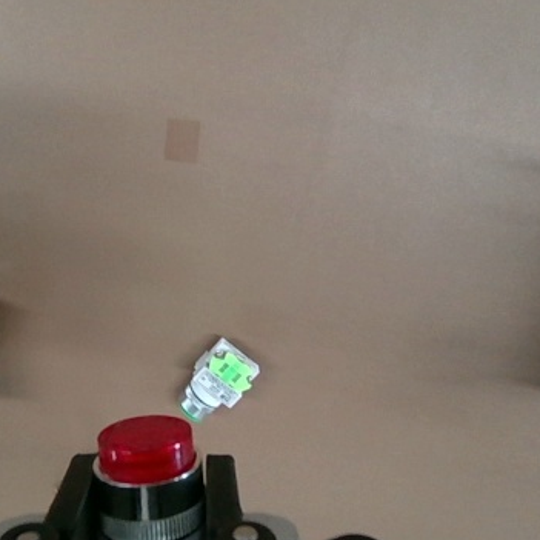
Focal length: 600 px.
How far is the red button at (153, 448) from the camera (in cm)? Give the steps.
Physical size: about 2.2 cm
Opposite edges: (100, 457), (191, 442)
Size in the image = sqrt((191 - 100)^2 + (457 - 442)^2) = 92 px
Distance = focal length * physical size / size in the image = 600 * 2.2 / 92 = 14.3 cm
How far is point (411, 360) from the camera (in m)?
0.460
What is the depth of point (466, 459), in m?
0.480
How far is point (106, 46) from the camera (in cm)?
41.1
